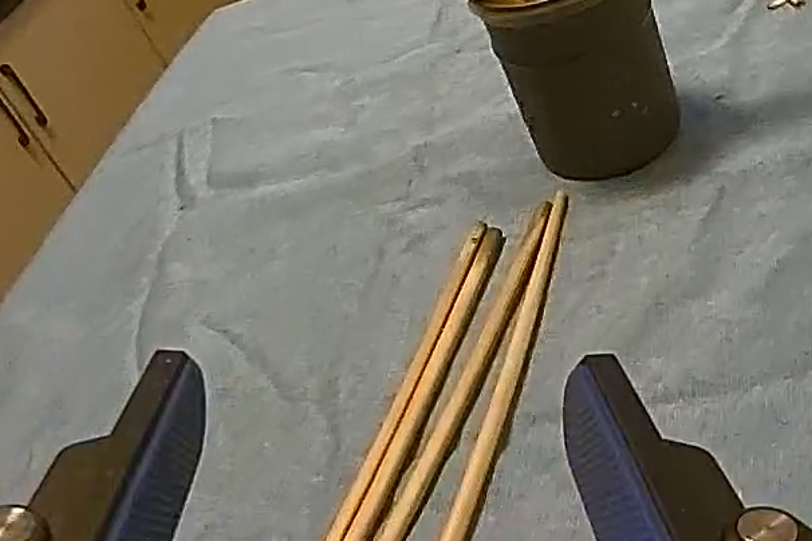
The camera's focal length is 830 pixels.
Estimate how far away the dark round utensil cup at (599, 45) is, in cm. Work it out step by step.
Real size ≈ 7.0 cm
Edge pixels: (504, 70), (659, 31)
Apparent size = √((659 − 504)² + (70 − 31)²) = 160 px
Distance = focal length × real size ÷ apparent size = 830 × 7.0 ÷ 160 = 36.3 cm
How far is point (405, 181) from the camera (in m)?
0.435
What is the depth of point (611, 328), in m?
0.300
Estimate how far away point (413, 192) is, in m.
0.425
